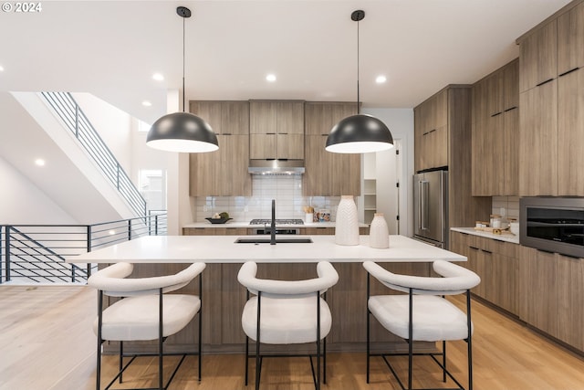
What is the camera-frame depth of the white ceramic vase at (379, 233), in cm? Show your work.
Edges: (378, 212), (378, 249)
Physical size across the line of sight ≈ 28.6 cm
Size in the image = 249 - 212 = 37 px
Focal length ≈ 280 px
Distance = focal length * physical size / size in the image = 280 * 28.6 / 37 = 216.4 cm
